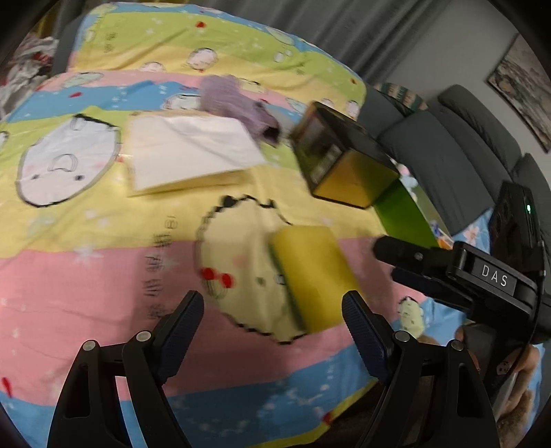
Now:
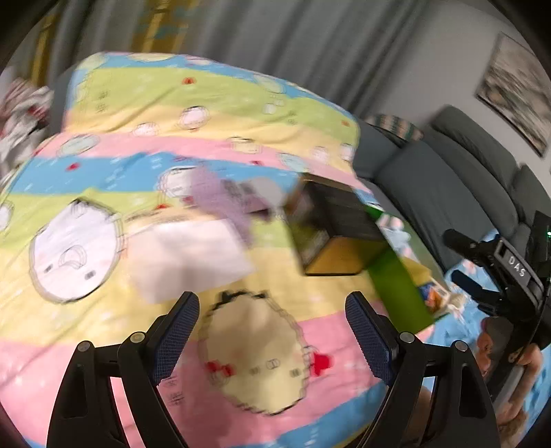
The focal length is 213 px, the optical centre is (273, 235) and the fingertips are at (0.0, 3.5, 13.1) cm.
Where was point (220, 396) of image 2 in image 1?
[217, 311]
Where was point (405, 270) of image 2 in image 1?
[418, 208]
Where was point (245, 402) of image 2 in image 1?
[248, 321]
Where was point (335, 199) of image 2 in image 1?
[346, 125]
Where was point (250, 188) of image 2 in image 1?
[261, 105]
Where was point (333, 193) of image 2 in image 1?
[344, 121]
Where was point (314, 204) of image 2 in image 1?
[324, 126]
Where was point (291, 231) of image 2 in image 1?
[298, 158]
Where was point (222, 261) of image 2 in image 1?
[233, 150]
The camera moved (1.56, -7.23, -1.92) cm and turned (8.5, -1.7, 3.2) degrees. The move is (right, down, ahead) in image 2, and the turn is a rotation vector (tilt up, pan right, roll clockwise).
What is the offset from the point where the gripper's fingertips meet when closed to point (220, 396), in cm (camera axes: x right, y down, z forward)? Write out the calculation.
Match in image 1: (217, 311)
Lens distortion: too large to triangulate
Depth ≈ 15.2 cm
Right of the camera ≈ -4.9 cm
Down from the camera ≈ 15.0 cm
From the fingertips = (right, down, depth) - fingertips = (-4.9, 15.0, 15.2) - (0.0, 3.5, 13.1) = (-4.9, 11.5, 2.1) cm
Between the fingers? no
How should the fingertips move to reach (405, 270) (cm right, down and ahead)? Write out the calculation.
Match in image 1: (418, 208)
Lens distortion: too large to triangulate
Depth ≈ 29.0 cm
Right of the camera ≈ 21.3 cm
Down from the camera ≈ 5.6 cm
From the fingertips = (right, down, depth) - fingertips = (21.3, 5.6, 29.0) - (0.0, 3.5, 13.1) = (21.3, 2.1, 15.9) cm
Between the fingers? no
